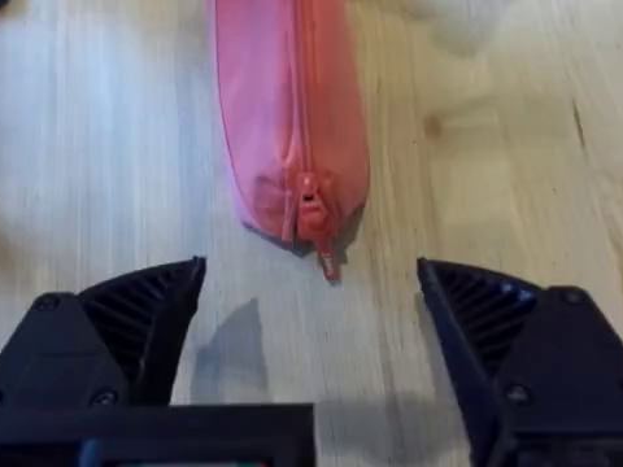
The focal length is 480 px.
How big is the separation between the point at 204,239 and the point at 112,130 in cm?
10.5

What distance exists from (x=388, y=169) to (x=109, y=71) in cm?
20.9

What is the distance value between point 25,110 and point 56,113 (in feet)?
0.082

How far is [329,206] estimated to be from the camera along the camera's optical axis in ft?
0.753

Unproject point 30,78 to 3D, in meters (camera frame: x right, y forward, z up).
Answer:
(-0.205, 0.342, 0.113)

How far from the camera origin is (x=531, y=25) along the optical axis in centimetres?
30.3

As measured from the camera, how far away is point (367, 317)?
27.8 cm

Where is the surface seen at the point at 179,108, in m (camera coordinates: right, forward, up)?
(-0.090, 0.322, 0.086)

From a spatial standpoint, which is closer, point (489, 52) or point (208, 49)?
point (489, 52)

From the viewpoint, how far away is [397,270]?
11.07 inches

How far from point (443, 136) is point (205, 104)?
158 mm

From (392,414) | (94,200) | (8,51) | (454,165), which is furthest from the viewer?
(8,51)

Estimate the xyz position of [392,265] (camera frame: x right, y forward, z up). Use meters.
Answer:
(0.048, 0.282, -0.019)

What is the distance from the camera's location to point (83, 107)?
1.087 ft

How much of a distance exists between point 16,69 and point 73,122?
0.068 metres

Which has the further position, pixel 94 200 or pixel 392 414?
pixel 94 200

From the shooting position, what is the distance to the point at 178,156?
314mm

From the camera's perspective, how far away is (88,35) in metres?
0.343

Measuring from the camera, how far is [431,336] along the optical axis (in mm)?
271

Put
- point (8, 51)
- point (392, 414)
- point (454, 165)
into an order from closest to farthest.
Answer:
1. point (392, 414)
2. point (454, 165)
3. point (8, 51)

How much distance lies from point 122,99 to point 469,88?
0.765 feet

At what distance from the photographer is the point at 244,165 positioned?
247 mm

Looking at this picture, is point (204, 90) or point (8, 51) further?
point (8, 51)
